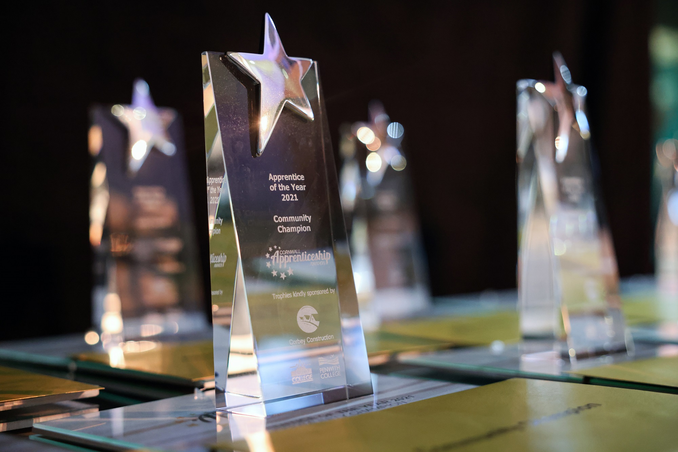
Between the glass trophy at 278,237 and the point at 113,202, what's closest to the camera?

The glass trophy at 278,237

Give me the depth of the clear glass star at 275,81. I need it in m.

0.575 meters

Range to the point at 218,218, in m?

0.556 meters

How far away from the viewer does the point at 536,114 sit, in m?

0.689 meters

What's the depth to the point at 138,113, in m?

0.800 meters

